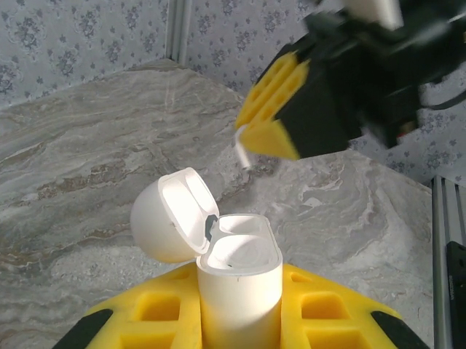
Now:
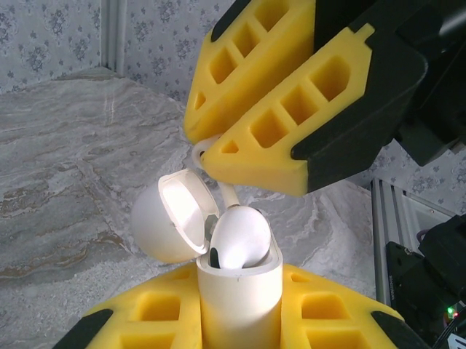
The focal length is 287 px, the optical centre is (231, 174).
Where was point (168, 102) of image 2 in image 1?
[227, 92]
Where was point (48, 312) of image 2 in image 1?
[129, 269]
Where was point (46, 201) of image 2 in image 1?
[124, 177]
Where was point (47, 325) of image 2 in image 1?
[128, 280]
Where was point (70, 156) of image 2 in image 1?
[142, 139]
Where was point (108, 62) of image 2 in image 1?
[172, 54]
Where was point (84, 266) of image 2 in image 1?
hidden
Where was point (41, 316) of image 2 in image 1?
[123, 273]
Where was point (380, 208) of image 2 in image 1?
[442, 207]
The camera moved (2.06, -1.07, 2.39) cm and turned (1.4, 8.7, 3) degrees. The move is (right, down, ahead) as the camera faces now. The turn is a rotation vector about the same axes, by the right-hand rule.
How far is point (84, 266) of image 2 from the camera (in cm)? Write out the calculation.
Match in image 1: hidden, so can't triangulate
Estimated depth ≈ 31.6 cm
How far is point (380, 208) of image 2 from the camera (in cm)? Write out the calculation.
Match in image 1: (442, 207)
Lens distortion: small
Without the rotation = (442, 207) rotated by (-1.4, -8.7, -3) degrees = (383, 202)
Disparity in y = 202 − 208 = -6 px, too small to triangulate
Estimated depth ≈ 58.2 cm
